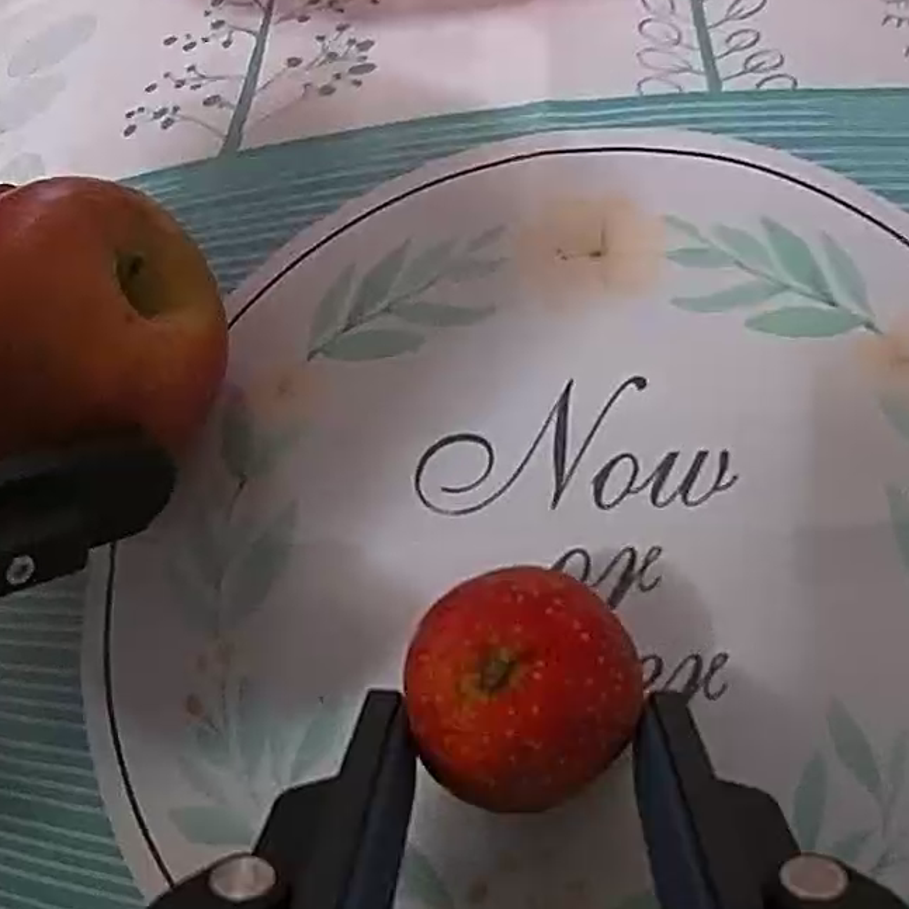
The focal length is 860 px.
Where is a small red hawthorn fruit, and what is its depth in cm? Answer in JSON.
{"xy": [520, 682], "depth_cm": 10.2}
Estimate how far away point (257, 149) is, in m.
0.209
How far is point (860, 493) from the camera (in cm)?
14.5
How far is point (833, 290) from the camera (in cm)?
16.1
